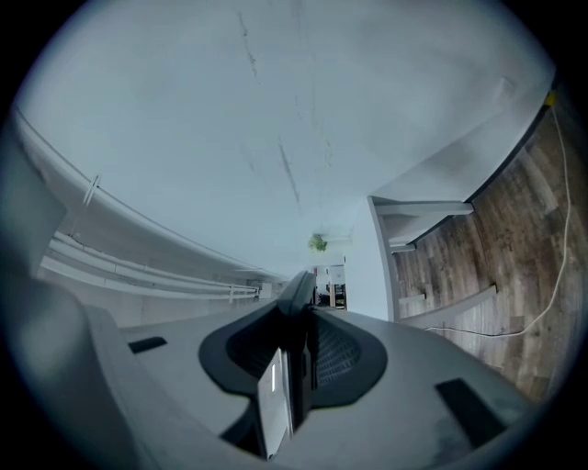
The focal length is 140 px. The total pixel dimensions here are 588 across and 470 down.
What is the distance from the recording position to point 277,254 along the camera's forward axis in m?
1.587

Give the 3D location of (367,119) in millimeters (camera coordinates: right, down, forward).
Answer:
(198, -308, 285)

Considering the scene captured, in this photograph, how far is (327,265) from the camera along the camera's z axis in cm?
234.2

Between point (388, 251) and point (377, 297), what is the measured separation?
20.6 cm

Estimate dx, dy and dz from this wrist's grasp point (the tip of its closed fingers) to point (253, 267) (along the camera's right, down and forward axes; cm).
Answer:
(-79.4, 60.7, 244.1)

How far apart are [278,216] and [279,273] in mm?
2793

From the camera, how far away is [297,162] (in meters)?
0.435

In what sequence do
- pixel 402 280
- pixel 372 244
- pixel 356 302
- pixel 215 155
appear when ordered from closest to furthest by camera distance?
pixel 215 155
pixel 372 244
pixel 356 302
pixel 402 280

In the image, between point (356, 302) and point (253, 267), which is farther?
point (253, 267)

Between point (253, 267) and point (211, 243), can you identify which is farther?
point (253, 267)

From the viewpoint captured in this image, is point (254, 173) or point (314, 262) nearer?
point (254, 173)

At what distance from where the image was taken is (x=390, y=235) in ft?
3.207

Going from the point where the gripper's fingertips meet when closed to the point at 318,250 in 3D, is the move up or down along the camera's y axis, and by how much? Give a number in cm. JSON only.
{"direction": "down", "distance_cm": 6.7}

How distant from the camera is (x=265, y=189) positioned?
56.3 cm

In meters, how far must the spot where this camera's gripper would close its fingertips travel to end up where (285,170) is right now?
0.459

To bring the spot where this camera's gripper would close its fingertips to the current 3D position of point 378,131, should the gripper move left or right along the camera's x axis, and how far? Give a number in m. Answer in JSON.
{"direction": "right", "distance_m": 0.252}

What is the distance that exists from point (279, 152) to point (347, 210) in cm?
46.9

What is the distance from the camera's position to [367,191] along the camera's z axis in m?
0.559

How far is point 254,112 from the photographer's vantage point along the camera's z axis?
0.279 meters

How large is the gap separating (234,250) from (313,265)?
53.24 inches

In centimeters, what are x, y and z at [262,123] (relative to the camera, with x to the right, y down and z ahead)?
(-8.8, -29.7, 30.9)

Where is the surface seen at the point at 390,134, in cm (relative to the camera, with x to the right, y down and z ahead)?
(28.7, -29.6, 31.1)

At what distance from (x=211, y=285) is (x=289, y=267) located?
4.638ft

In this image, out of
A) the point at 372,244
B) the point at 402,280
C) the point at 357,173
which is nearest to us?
the point at 357,173

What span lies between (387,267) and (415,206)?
41.5 centimetres

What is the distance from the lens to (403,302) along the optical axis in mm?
1022

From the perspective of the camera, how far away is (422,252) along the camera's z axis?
1.088m
